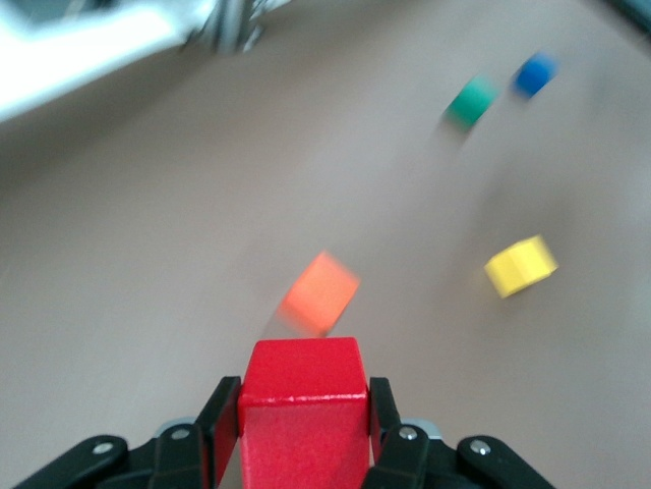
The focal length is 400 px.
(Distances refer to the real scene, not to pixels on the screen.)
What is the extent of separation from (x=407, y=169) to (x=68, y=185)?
1.316 ft

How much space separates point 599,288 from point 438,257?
0.286m

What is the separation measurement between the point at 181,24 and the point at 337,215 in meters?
0.317

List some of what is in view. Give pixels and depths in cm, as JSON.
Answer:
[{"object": "yellow block", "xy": [520, 266], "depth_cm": 47.5}, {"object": "green block", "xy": [470, 100], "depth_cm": 61.7}, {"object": "blue block", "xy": [534, 73], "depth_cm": 74.0}, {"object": "red block", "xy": [304, 413], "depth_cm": 14.3}, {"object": "orange block", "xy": [320, 292], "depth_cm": 36.5}]

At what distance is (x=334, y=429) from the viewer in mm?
144

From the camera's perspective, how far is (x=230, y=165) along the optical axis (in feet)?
1.458

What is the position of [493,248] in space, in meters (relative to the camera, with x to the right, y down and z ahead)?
(0.227, -0.001, 0.540)

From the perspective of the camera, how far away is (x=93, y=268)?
34.3cm

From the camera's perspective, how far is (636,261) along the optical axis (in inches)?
25.73

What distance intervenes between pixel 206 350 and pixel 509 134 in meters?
0.615

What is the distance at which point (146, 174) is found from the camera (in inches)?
15.84

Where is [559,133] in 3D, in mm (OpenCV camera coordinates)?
(449, -223, 759)

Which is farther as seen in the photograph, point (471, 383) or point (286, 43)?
point (286, 43)

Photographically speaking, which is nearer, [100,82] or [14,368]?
[14,368]

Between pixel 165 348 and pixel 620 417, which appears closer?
pixel 165 348

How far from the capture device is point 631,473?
0.451 metres

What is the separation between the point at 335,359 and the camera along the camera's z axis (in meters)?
0.169

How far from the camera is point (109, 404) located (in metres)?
0.302
